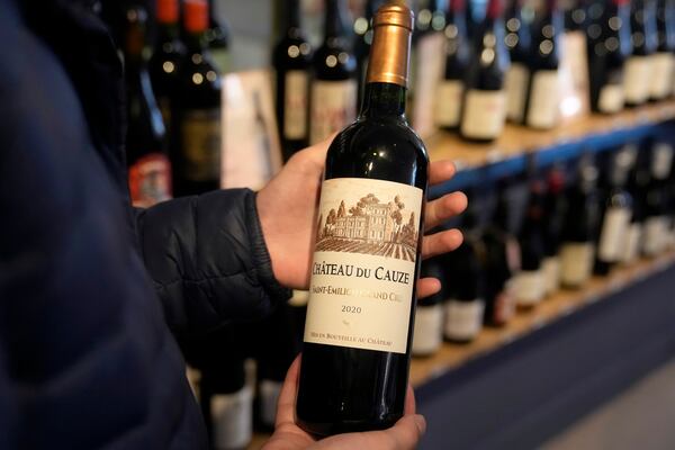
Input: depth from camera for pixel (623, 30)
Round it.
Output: Judging by eye, pixel (623, 30) is 8 feet from the camera.
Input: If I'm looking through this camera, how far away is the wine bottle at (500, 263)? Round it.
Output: The estimated depth of the wine bottle at (500, 263) from the camera is 7 feet.
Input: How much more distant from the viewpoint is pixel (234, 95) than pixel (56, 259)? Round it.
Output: Along the viewing axis, pixel (234, 95) lies beyond pixel (56, 259) by 2 feet.
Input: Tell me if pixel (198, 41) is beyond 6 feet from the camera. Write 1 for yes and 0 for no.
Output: 0
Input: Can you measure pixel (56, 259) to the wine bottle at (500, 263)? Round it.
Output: The 3D distance between pixel (56, 259) and the wine bottle at (500, 263) comes to 5 feet.
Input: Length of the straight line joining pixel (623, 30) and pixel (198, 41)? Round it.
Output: Measured point to point, pixel (623, 30) and pixel (198, 41) are 4 feet apart.
